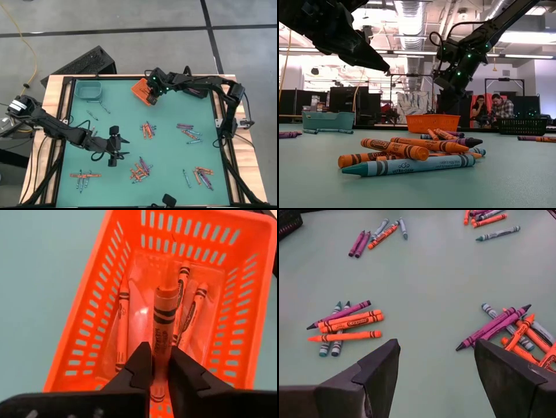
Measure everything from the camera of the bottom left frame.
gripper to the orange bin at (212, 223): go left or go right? right
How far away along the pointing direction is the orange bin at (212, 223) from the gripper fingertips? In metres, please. 0.068
